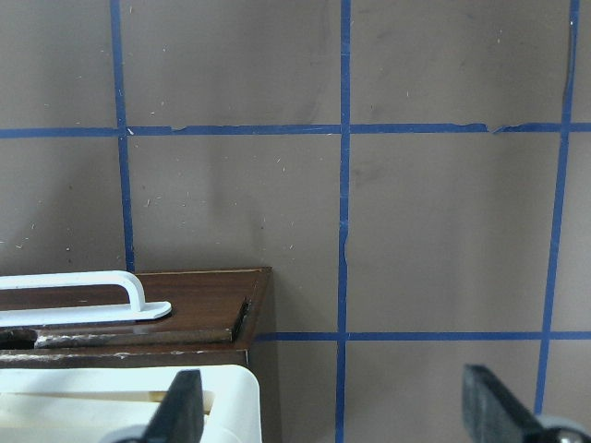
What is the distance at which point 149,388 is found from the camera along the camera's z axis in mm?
260

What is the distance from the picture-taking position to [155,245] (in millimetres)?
490

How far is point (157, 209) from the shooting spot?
0.484 metres

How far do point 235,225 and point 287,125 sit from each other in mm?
126

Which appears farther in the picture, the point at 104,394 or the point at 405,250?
the point at 405,250

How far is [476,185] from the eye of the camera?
0.474 metres

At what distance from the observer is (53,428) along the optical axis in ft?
0.736

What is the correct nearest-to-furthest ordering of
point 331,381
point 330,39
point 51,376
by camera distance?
point 51,376
point 330,39
point 331,381

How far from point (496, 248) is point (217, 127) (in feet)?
1.116

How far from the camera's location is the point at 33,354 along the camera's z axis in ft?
0.950

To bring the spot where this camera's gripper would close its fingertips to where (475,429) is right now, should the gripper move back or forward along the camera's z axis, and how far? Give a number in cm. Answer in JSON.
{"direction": "back", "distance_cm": 2.2}

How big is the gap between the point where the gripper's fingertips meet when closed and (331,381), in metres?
0.378

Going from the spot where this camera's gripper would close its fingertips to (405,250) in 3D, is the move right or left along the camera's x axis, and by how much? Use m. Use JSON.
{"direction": "right", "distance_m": 0.112}

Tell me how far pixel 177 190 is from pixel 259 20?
0.664ft

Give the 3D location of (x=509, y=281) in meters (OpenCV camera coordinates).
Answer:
(0.243, 0.067, 0.490)

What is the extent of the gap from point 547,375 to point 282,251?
1.143ft

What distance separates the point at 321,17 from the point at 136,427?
0.408 m

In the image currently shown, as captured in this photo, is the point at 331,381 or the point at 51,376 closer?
the point at 51,376

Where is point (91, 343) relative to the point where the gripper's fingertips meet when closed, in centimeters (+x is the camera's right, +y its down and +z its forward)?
(-15.5, 2.7, 13.8)

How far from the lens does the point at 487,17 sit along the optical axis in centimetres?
44.6

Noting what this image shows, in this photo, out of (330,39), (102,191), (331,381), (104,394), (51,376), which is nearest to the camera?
(104,394)

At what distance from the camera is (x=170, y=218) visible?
485 mm

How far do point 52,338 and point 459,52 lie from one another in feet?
1.504

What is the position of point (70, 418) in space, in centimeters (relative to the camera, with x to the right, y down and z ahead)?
(-12.3, 10.6, 23.2)

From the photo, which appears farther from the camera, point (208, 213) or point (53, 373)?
point (208, 213)

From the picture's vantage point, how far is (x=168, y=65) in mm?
459

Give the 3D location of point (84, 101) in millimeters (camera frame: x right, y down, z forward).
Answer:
(-231, -132, 466)
